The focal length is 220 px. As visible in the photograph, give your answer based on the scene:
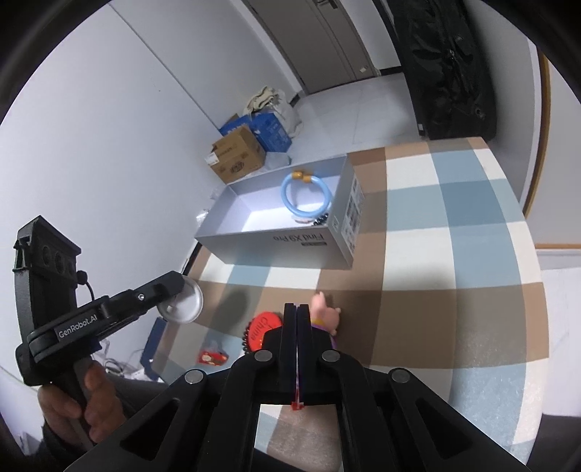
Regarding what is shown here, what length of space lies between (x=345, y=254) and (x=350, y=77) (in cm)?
247.2

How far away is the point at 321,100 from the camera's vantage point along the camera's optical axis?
5.841 feet

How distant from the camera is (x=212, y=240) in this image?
24.8 centimetres

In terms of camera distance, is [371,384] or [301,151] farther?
[301,151]

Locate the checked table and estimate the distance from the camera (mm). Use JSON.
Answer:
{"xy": [454, 225], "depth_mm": 170}

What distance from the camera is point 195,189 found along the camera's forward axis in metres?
1.10

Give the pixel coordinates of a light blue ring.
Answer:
[307, 198]

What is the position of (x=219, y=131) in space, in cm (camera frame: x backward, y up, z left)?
(-121.9, 76.9, 49.4)

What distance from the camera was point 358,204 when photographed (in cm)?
22.6

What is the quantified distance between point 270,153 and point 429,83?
1058 mm

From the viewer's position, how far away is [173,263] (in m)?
1.00

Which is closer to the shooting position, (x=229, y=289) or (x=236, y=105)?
(x=229, y=289)

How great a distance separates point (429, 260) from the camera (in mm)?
168

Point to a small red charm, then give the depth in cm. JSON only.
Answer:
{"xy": [211, 358], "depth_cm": 19.9}

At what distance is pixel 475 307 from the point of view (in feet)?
0.41

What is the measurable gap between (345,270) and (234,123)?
131.6cm

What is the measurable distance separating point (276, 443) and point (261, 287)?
164 mm

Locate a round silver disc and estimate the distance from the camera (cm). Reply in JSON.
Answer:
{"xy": [181, 303], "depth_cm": 16.4}

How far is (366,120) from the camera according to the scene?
3.876 ft

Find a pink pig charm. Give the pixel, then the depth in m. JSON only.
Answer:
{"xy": [323, 312], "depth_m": 0.168}

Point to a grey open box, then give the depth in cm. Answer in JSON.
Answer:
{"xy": [276, 243], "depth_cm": 20.4}

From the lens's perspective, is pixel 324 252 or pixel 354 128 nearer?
pixel 324 252

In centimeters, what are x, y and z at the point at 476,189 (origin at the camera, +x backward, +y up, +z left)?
(-17.3, 6.7, -18.9)
